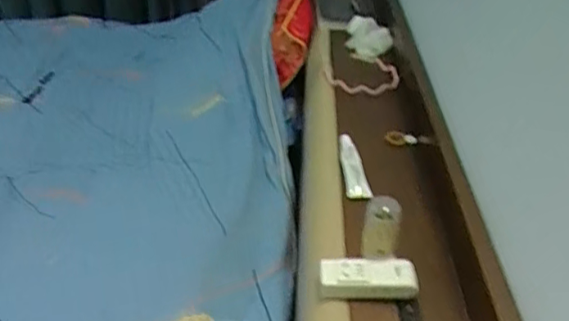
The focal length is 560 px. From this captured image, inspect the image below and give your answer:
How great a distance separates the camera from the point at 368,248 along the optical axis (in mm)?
571

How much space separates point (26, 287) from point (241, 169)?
0.586 metres

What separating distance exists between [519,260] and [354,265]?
589 mm

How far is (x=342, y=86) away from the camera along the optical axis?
3.002ft

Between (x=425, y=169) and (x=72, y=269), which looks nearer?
(x=425, y=169)

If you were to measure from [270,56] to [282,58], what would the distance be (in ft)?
0.203

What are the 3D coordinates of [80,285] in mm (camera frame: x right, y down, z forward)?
(-490, 300, 1334)

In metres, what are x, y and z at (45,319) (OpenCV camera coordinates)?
(-0.572, 0.381, 1.329)

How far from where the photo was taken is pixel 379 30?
1085mm

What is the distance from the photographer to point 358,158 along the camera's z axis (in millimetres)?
742

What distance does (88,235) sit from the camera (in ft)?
3.950

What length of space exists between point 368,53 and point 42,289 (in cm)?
91.1

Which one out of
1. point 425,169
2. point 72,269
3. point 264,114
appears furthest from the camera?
point 72,269

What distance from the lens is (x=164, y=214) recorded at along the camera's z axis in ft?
3.911

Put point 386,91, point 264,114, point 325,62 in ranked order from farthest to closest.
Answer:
point 264,114
point 325,62
point 386,91

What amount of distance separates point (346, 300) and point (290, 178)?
0.527m

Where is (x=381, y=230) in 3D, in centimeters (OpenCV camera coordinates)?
(9.8, 7.1, 56.1)

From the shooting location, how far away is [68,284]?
130.9 centimetres

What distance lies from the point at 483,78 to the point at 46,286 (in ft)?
3.454

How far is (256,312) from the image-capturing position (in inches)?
30.33

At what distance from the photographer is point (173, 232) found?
1207 mm

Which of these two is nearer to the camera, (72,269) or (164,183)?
(164,183)
